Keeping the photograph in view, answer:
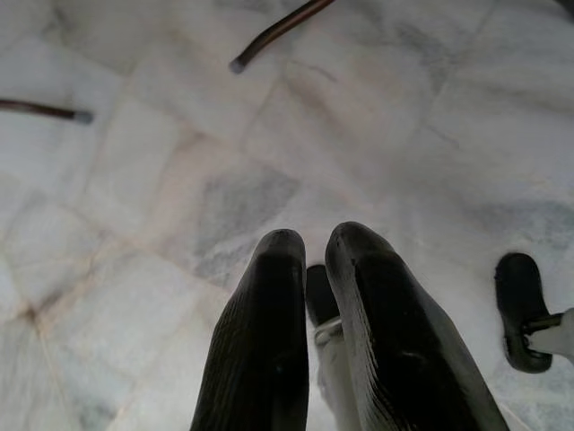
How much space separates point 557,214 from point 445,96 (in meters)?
0.287

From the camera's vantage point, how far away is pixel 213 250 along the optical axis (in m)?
0.696

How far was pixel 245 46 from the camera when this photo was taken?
750 mm

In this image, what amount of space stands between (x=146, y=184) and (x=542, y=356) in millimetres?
768

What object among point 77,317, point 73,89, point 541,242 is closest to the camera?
point 541,242

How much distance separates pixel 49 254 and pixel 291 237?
80.7 cm

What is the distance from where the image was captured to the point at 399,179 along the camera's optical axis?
671 millimetres

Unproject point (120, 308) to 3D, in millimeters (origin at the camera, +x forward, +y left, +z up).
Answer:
(707, 333, -177)

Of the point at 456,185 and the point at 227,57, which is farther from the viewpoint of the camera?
the point at 227,57

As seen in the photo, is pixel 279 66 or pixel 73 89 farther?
pixel 73 89

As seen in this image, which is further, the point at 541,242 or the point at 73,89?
the point at 73,89

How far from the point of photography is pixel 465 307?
2.098 feet

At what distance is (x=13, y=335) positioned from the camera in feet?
2.387

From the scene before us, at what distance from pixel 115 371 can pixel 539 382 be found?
767 mm

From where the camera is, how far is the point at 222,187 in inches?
27.72

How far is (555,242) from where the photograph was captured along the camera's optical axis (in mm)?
633

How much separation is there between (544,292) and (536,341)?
100 millimetres

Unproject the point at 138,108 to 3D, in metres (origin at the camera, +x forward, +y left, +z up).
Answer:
(0.773, 0.326, 0.233)

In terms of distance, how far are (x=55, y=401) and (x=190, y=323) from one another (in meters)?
0.313

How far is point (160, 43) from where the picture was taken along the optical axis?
0.817 metres

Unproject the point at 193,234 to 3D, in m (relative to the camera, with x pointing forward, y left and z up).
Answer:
(0.703, 0.189, -0.034)

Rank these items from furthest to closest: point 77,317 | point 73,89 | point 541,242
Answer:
1. point 73,89
2. point 77,317
3. point 541,242

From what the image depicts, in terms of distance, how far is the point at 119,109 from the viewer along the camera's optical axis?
784 mm
